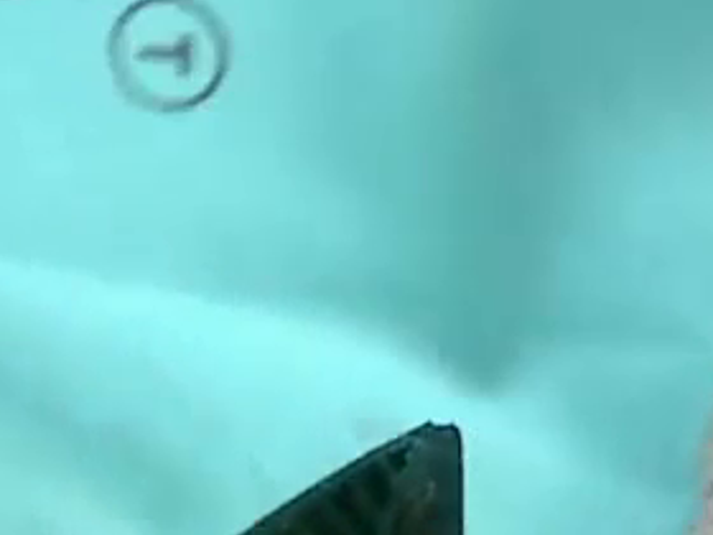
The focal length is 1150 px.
Does the spot at pixel x=332, y=151 appear deeper in the image than the spot at pixel x=3, y=403? (Y/N)
N

How far is the teal shirt seen at x=339, y=47 from where the picture was taken? Use cm. Roughly is fine.
15cm

Distance from the teal shirt seen at x=339, y=47 to the spot at pixel x=49, y=156? Use cm. Roughly is fine.
4cm

Give me the depth of the spot at pixel x=49, y=156. Use cm. Roughly is fine.
16cm

In three-dimensional space, how far apart are the spot at pixel x=169, y=194 and the spot at pixel x=548, y=171? Use cm. Roughly is fine.
5cm

What is the depth value of the spot at pixel x=691, y=16? Use cm. Roughly is fine.
14cm

Please tell me the depth of the spot at pixel x=169, y=194 as seen from the camera. Use cm. Roughly is fine.
16cm

